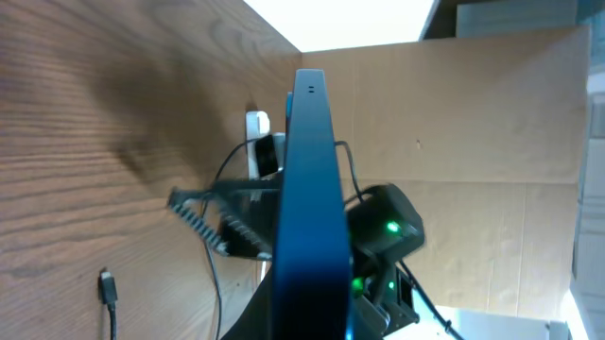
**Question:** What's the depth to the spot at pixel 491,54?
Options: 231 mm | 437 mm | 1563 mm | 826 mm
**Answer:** 826 mm

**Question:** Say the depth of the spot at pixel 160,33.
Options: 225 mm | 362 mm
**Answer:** 362 mm

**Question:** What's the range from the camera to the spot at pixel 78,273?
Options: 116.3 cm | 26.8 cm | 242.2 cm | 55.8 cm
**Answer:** 26.8 cm

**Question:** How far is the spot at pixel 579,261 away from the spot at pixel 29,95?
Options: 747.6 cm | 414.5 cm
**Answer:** 414.5 cm

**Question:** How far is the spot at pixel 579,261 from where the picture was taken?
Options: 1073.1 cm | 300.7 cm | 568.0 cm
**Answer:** 300.7 cm

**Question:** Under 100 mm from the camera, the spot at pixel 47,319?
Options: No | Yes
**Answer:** No

